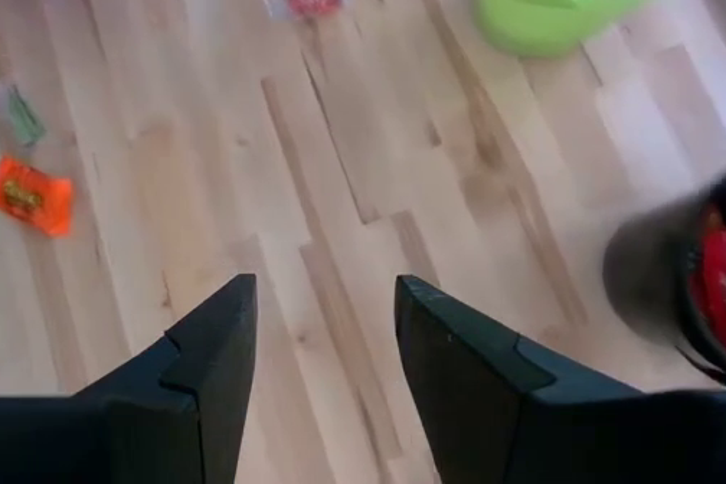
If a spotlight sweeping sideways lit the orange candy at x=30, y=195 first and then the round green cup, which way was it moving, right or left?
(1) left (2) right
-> (2) right
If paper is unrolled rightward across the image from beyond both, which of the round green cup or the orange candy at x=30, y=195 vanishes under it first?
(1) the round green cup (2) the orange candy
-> (2) the orange candy
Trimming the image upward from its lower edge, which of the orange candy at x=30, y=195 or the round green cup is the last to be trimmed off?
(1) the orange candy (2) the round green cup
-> (2) the round green cup
